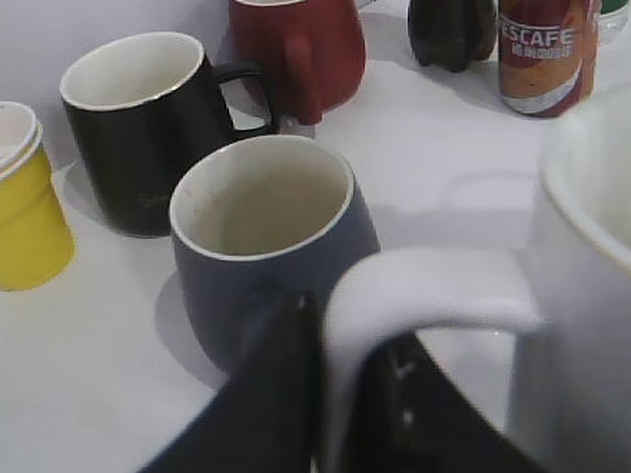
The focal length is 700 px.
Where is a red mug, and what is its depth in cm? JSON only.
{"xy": [295, 25], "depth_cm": 43.9}
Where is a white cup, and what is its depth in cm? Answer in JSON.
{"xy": [628, 210], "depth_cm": 12.7}
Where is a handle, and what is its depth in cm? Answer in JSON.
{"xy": [394, 295], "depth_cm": 9.4}
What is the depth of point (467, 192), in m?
0.39
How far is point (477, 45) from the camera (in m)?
0.48
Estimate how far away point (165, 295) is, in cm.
36.8
